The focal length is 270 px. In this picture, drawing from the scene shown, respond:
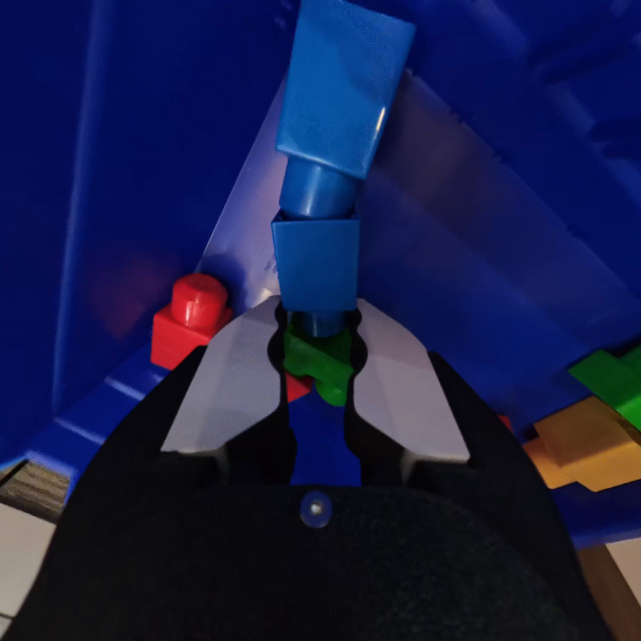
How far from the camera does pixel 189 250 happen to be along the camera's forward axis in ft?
0.438

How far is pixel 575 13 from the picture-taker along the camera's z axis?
4.5 cm

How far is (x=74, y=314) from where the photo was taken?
0.093m

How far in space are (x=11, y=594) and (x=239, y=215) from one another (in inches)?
188.40

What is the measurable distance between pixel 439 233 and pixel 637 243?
63mm

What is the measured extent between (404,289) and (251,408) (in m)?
0.104

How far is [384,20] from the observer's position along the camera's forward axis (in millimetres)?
69

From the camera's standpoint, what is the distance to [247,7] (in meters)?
0.070

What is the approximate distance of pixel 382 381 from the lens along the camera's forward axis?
81 millimetres

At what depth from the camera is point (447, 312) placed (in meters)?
0.148

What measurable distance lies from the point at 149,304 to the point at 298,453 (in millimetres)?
130

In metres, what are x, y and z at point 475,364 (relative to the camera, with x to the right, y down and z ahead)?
(0.092, 0.026, 0.163)

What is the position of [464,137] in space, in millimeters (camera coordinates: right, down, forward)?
(56, -71, 107)

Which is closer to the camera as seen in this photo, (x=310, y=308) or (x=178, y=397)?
(x=178, y=397)

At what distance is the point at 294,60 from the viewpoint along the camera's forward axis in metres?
0.073

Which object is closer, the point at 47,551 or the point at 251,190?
the point at 47,551

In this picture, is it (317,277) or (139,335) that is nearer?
(317,277)
